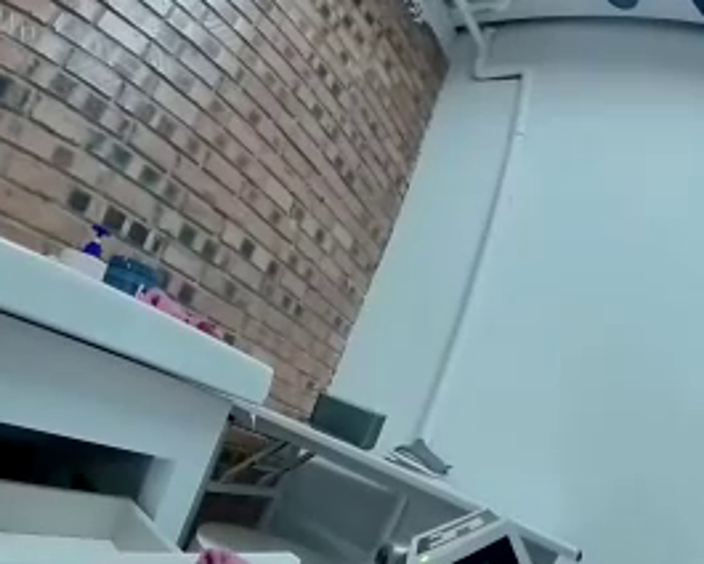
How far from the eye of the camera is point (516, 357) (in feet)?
4.024

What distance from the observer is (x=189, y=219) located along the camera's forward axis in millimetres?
919

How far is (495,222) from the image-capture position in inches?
58.54

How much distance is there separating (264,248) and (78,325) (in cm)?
85.7

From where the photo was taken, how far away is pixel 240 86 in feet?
3.353

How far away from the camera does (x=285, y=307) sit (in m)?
1.202

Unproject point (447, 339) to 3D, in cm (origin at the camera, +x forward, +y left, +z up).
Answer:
(133.8, -30.9, -17.3)

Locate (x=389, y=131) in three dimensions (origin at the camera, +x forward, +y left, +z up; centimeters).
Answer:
(159.1, -14.7, 55.3)

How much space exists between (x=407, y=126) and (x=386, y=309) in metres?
0.751

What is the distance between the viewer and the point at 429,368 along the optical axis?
51.48 inches

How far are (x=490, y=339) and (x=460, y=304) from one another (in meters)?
0.155

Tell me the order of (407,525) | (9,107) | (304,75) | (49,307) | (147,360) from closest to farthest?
1. (49,307)
2. (147,360)
3. (9,107)
4. (407,525)
5. (304,75)

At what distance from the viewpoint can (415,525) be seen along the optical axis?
1.006 metres

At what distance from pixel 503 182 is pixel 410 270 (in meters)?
0.471

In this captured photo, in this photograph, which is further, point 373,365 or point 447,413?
point 373,365

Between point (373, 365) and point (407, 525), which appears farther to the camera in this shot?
point (373, 365)

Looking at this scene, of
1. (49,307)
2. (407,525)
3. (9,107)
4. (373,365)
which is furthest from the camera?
(373,365)

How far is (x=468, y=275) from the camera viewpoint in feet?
4.678

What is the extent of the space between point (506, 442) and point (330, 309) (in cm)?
68.2

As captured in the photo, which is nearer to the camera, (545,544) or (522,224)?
(545,544)

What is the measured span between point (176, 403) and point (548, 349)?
1.128m

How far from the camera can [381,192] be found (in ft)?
5.152

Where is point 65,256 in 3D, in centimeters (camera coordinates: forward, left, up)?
(53.5, 42.6, 6.9)
